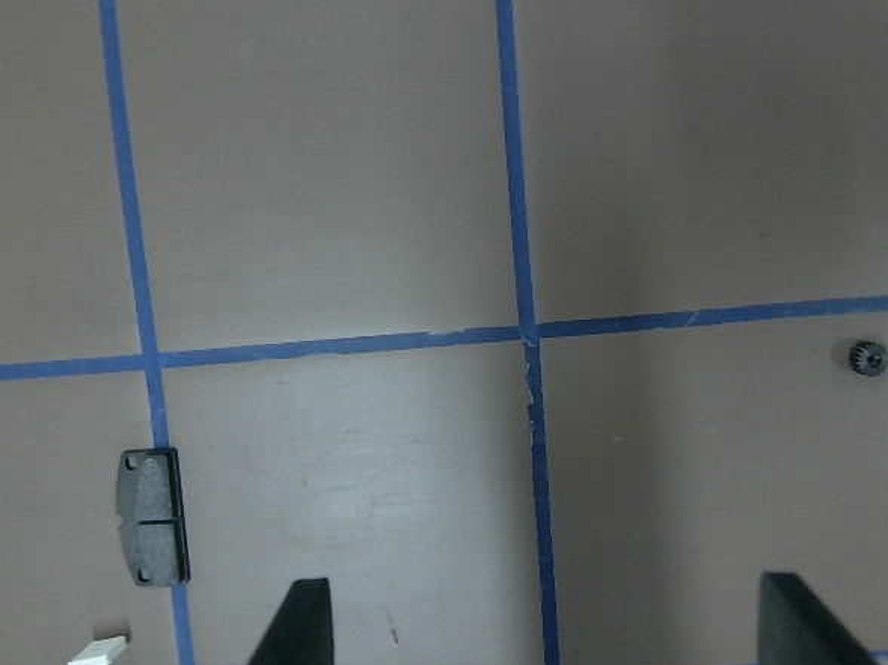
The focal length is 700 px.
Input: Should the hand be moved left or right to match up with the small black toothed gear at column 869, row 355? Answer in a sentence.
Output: With the gripper as reference, the small black toothed gear at column 869, row 355 sits to the right.
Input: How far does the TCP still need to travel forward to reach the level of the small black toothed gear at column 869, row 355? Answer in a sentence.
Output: The axial distance from the jaws to the small black toothed gear at column 869, row 355 is 29 cm.
